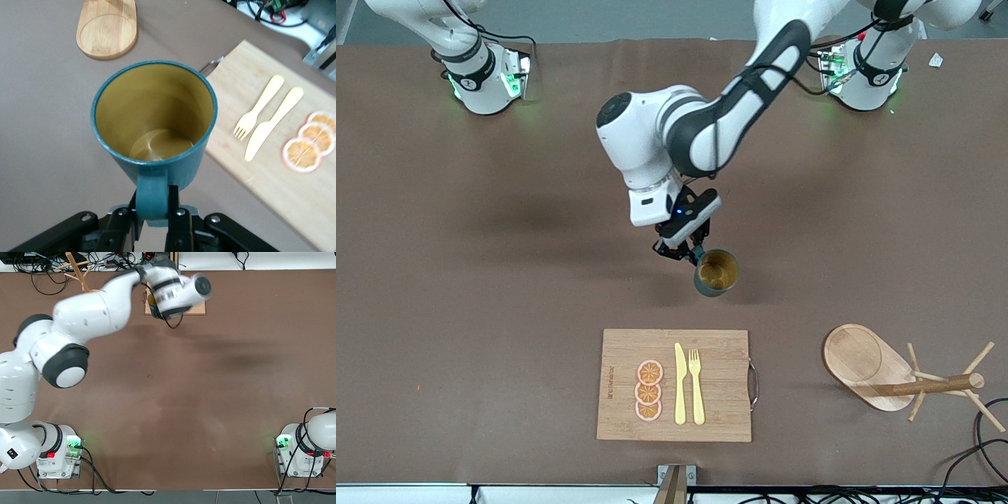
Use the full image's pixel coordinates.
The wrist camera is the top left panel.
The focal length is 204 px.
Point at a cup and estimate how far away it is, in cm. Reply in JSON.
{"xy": [154, 120], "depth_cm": 19.7}
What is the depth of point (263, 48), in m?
0.44
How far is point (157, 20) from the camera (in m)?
0.48
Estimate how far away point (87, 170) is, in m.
0.35
